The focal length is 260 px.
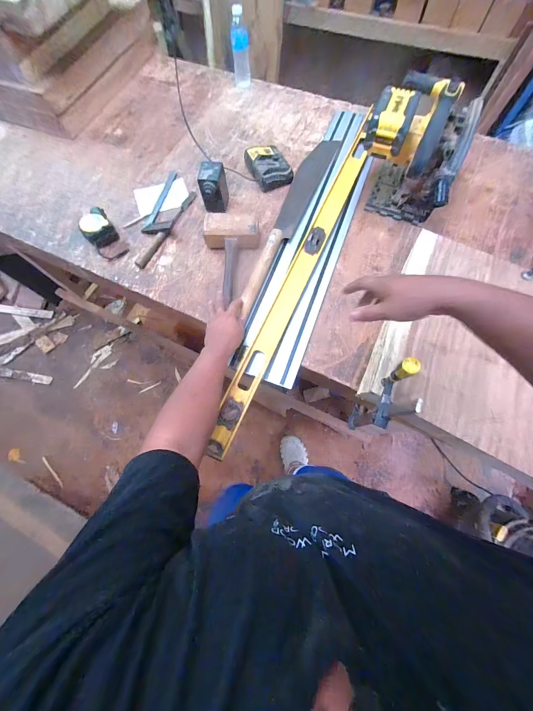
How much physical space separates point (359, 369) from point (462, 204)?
63.1cm

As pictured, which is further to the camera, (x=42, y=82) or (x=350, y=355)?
(x=42, y=82)

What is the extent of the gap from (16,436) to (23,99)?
4.898 ft

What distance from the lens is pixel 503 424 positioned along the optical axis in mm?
498

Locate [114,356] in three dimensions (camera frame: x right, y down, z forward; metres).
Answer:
(-0.911, 0.006, 1.554)

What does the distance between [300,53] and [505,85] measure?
124.0 centimetres

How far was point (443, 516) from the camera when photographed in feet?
4.153

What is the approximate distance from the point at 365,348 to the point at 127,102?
1.262 metres

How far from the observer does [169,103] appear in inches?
37.84

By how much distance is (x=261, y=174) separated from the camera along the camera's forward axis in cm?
76.7

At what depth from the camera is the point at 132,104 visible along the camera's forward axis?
0.981 metres

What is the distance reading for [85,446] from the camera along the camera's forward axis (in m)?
1.409

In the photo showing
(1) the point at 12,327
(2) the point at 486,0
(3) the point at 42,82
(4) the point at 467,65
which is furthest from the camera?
(1) the point at 12,327

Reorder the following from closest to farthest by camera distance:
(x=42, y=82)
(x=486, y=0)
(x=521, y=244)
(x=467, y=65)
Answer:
(x=521, y=244)
(x=42, y=82)
(x=486, y=0)
(x=467, y=65)

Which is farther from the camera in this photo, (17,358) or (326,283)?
(17,358)

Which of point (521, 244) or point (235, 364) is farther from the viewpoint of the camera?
point (521, 244)

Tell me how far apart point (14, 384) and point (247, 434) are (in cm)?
136.8

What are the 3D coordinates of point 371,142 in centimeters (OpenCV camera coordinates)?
(24.0, -48.7, 59.6)

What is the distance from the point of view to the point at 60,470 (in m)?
1.350

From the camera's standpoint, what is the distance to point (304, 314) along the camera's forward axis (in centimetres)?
66.1

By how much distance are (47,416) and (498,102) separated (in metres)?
2.909

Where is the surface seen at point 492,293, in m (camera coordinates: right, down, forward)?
(0.241, -0.066, 0.277)

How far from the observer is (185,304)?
69.2cm
